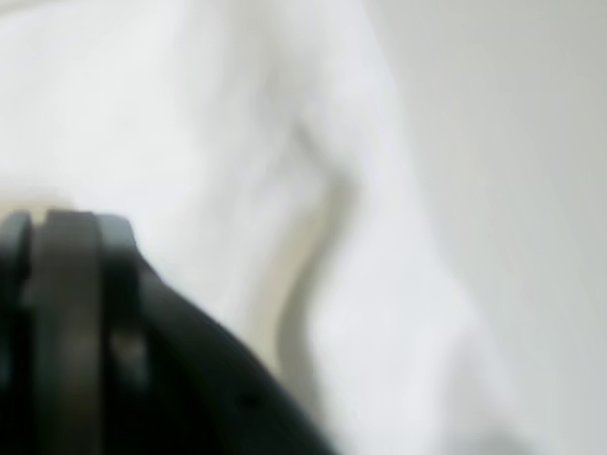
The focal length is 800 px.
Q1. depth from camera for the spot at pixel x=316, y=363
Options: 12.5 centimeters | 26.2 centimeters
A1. 12.5 centimeters

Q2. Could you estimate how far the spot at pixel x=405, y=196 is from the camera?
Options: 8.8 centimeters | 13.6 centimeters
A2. 13.6 centimeters

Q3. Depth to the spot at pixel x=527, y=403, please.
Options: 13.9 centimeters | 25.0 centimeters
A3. 13.9 centimeters

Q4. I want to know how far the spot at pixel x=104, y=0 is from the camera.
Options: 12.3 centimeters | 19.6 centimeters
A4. 12.3 centimeters

